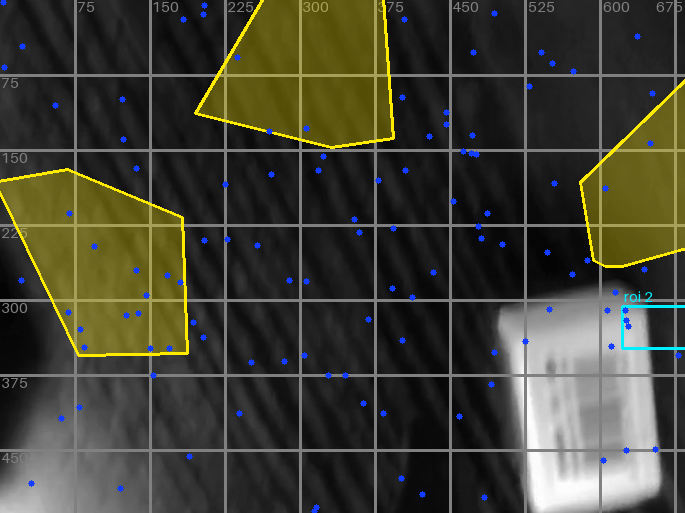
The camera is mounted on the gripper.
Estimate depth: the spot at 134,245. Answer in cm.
13.6
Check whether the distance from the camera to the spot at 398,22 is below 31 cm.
yep
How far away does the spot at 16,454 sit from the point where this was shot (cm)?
14.6
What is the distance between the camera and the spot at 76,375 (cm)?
14.2
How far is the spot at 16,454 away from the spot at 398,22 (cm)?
9.6
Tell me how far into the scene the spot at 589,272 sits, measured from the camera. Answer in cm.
14.1
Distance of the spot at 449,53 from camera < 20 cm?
yep
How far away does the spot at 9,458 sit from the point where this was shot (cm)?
14.6
